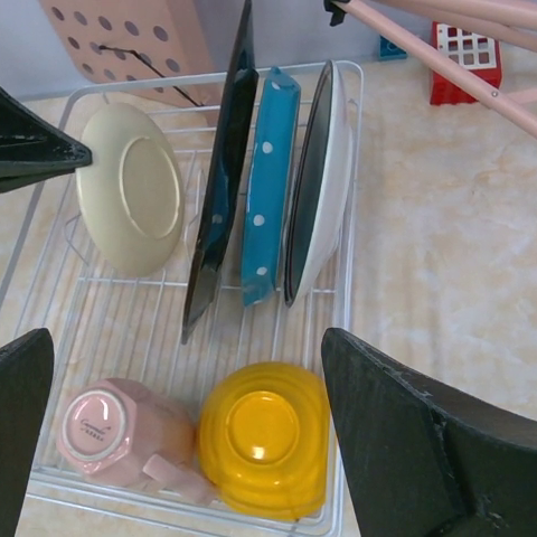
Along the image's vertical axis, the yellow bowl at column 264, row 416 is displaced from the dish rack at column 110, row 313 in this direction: down.
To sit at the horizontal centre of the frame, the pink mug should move right.
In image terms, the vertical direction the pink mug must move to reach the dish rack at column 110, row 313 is up.
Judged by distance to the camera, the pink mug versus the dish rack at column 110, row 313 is closer.
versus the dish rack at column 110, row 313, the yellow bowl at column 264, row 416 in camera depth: closer
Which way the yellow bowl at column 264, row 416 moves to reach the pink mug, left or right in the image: left.
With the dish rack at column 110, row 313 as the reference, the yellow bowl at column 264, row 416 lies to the right in the picture.
